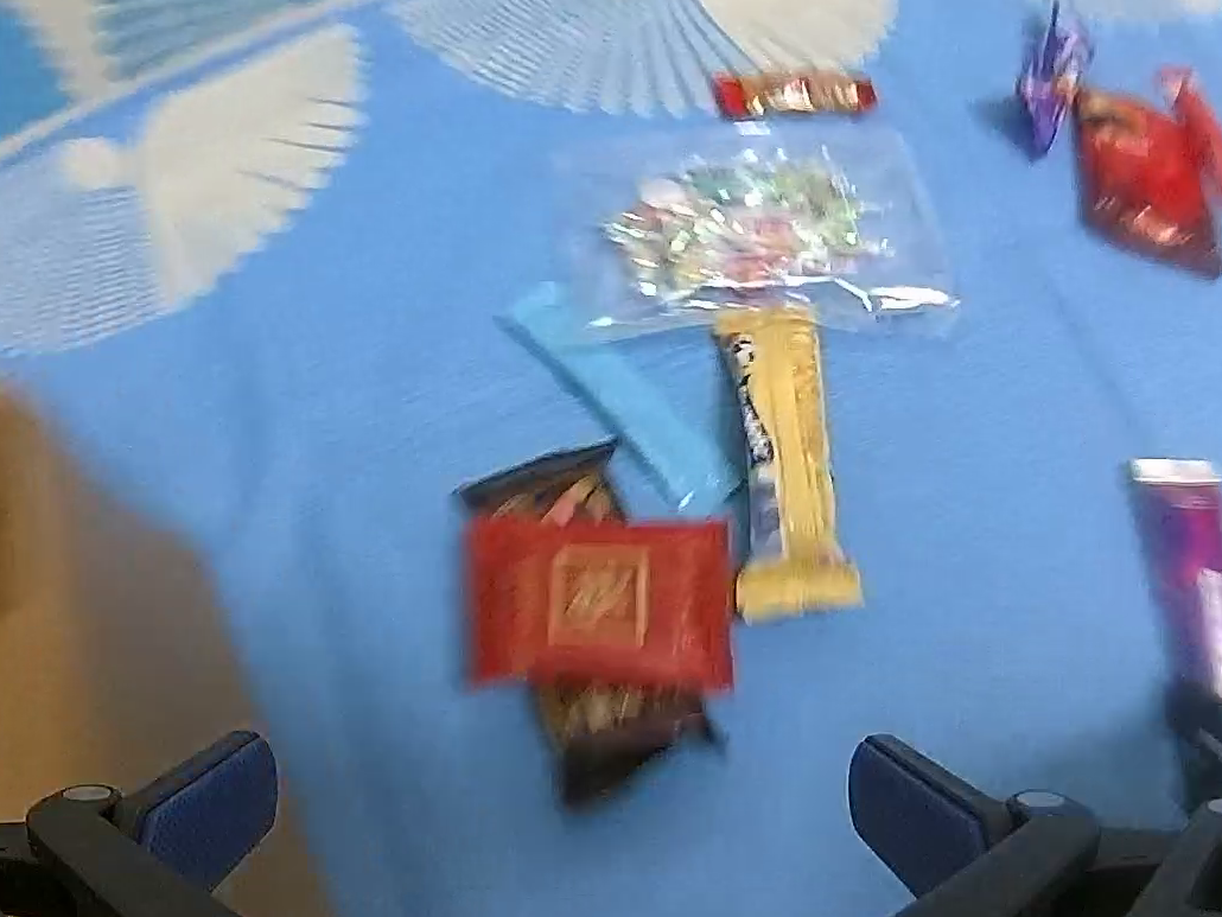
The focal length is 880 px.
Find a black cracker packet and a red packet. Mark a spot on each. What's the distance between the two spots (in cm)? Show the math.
Black cracker packet: at (602, 727), depth ≈ 25.9 cm
Red packet: at (581, 598), depth ≈ 26.5 cm
Difference across the image ≈ 3.9 cm
Depth difference = 26.5 - 25.9 = 0.6 cm
Distance = √(difference across the image² + depth difference²) = √(3.9² + 0.6²) = 3.9 cm
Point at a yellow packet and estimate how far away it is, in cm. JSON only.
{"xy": [800, 572], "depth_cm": 27.0}
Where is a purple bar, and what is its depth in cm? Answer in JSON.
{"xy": [1182, 497], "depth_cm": 27.4}
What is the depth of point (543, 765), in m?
0.267
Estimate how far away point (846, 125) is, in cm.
35.2
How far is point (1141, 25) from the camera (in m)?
0.371
